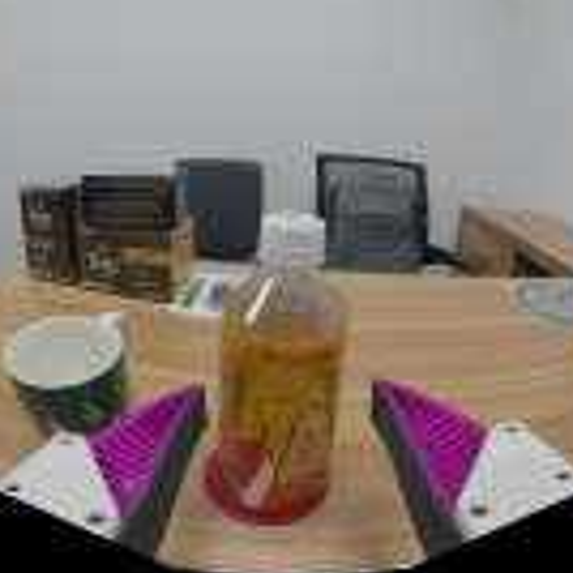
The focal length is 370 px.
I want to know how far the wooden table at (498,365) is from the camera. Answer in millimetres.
~381 mm
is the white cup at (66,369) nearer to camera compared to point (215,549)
No
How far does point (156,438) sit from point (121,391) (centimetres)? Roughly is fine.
~13 cm
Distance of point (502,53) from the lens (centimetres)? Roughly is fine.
~135 cm
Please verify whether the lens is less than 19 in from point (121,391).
Yes
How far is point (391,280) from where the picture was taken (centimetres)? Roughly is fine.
~62 cm
